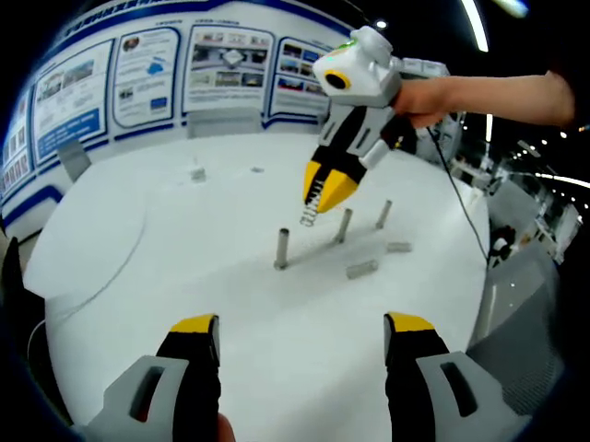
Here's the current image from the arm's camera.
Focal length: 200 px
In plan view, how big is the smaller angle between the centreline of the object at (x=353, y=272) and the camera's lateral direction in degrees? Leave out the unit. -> 19
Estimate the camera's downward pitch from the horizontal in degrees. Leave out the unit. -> 34
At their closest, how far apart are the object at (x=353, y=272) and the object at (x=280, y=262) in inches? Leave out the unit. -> 3.1
